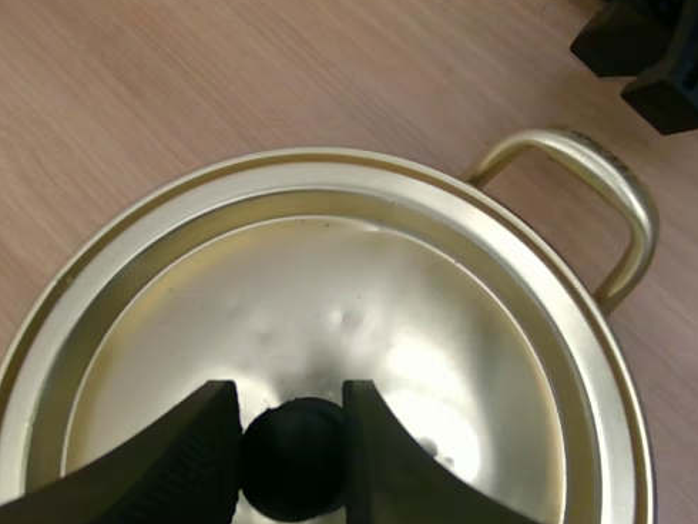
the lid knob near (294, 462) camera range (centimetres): 12.0
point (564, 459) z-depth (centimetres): 14.5
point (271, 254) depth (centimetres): 16.2
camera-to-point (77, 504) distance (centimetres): 6.9
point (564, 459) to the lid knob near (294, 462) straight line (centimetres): 7.3
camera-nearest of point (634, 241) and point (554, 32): point (634, 241)
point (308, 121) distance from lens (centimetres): 24.8
